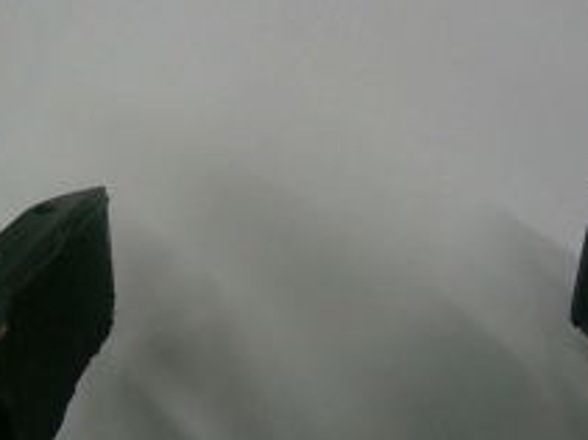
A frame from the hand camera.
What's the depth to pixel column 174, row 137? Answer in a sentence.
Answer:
The distance between the lens and pixel column 174, row 137 is 0.142 meters.
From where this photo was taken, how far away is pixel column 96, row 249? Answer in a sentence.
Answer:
From the viewpoint of this photo, pixel column 96, row 249 is 0.089 meters away.
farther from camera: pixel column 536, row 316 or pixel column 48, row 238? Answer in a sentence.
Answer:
Out of pixel column 536, row 316 and pixel column 48, row 238, the one further from the camera is pixel column 536, row 316.
